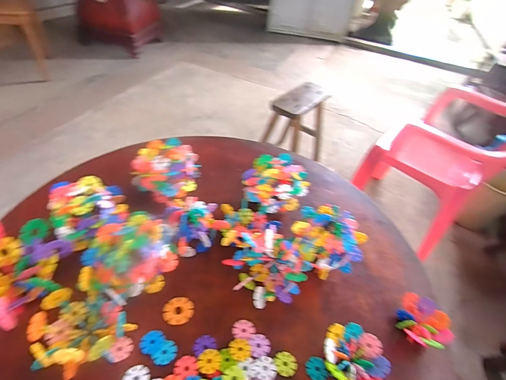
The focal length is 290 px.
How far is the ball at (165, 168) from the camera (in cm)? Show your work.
Edge pixels: (130, 167), (200, 167)
True size ~ 14.8 cm
Apparent size = 200 - 130 = 70 px
Distance from the camera = focal length * true size / apparent size = 290 * 14.8 / 70 = 61.3 cm
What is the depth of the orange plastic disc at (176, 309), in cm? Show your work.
Edge pixels: (162, 310), (194, 310)
True size ~ 5.3 cm
Apparent size = 194 - 162 = 32 px
Distance from the camera = focal length * true size / apparent size = 290 * 5.3 / 32 = 48.0 cm
